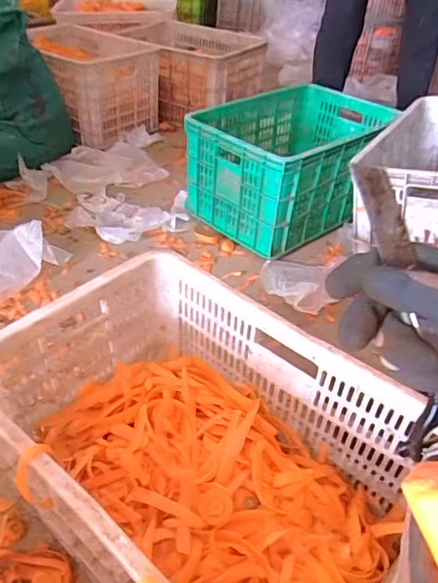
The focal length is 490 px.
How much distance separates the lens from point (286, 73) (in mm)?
2423

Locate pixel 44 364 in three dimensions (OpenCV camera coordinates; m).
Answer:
(-0.248, 0.105, 0.678)

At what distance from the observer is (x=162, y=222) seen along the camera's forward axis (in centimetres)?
130.2

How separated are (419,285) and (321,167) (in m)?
0.926

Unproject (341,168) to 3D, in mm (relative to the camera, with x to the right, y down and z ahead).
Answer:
(301, -301, 1250)

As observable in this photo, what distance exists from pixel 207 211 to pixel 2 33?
0.676 meters

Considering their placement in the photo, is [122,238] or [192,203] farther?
[192,203]

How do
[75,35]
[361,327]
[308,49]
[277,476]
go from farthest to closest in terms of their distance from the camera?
[308,49] > [75,35] > [277,476] > [361,327]

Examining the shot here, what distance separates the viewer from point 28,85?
1353mm

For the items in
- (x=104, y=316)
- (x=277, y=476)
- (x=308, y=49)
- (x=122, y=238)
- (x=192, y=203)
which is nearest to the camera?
(x=277, y=476)

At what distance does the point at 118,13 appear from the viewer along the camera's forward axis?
211.9 cm

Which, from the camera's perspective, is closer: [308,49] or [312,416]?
[312,416]

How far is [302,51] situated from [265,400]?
2244 mm

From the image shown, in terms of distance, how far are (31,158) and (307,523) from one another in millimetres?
1283

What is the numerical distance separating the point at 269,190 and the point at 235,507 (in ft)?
2.340

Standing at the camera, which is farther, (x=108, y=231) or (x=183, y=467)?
(x=108, y=231)

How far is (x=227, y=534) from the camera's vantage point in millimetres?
592

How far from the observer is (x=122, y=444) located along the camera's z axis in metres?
0.684

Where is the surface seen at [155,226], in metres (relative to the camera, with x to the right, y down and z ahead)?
(-0.168, -0.168, 1.294)

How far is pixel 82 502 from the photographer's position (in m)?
0.441

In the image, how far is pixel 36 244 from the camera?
1.104m

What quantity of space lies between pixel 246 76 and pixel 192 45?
0.362m

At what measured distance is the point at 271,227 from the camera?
3.821 ft
